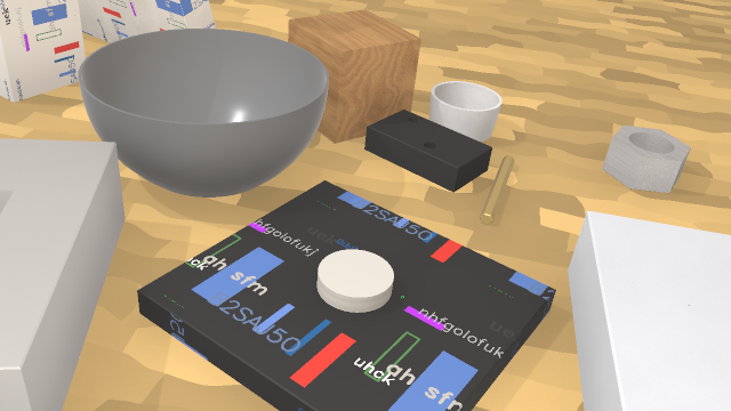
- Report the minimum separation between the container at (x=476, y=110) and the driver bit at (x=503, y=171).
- 2.5 cm
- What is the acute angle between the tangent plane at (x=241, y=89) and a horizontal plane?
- 61 degrees
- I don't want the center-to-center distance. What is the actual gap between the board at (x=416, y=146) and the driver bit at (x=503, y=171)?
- 0.6 cm
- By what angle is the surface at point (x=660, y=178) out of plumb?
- 0 degrees
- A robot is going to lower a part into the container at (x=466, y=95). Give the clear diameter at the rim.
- 3.9 cm
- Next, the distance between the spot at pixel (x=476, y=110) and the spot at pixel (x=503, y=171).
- 4.6 cm
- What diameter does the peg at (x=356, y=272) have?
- 2.9 cm
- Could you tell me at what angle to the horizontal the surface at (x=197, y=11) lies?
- 90 degrees
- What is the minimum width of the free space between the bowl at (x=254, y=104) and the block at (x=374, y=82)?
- 1.2 cm
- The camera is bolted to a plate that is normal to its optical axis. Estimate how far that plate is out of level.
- 57 degrees
